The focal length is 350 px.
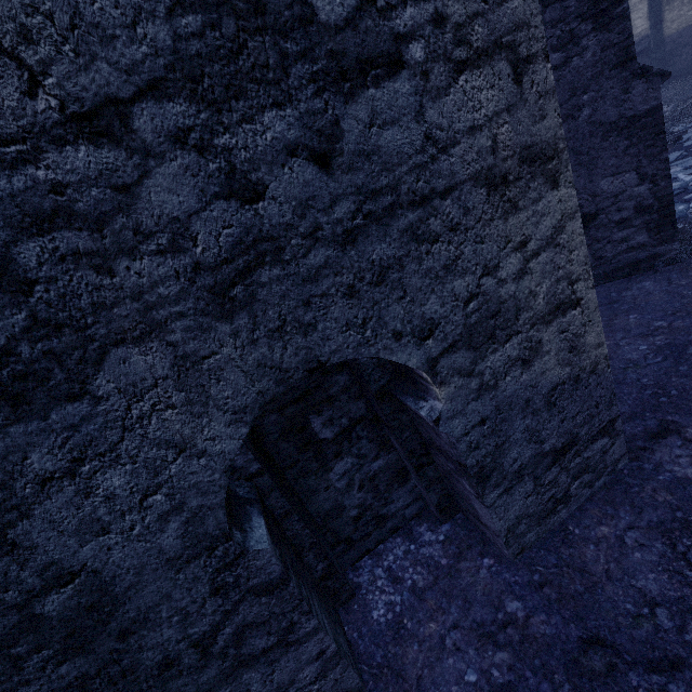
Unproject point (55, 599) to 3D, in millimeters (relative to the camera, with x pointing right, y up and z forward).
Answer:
(-1122, -980, 1337)

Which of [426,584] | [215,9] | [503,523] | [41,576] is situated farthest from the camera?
[426,584]

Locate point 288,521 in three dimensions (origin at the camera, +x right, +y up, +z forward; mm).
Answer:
(-378, -1150, 2264)

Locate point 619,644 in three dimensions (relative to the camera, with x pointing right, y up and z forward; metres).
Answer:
(1.43, -1.57, 1.82)

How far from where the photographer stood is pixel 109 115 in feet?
3.54

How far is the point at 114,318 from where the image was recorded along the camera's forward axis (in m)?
1.20

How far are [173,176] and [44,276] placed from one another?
1.71 feet

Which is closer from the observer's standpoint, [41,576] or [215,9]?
[215,9]

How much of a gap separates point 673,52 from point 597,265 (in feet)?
68.7

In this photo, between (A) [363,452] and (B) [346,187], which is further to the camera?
(A) [363,452]

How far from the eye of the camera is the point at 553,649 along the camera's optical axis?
1.91 m

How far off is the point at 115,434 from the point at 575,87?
5.38m

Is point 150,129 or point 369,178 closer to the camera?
point 150,129

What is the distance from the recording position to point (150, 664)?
1544 millimetres

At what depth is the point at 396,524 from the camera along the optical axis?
292 cm

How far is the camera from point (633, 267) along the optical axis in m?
4.61

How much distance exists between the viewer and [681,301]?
384 centimetres

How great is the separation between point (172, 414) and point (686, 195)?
28.5 feet

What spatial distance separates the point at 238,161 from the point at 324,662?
2528 millimetres

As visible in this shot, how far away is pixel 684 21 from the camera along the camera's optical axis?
608 inches

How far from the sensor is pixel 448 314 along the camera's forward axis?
1706 millimetres

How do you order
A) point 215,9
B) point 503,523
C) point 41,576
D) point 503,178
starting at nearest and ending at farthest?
point 215,9
point 41,576
point 503,178
point 503,523

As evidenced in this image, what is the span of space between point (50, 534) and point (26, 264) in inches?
38.5
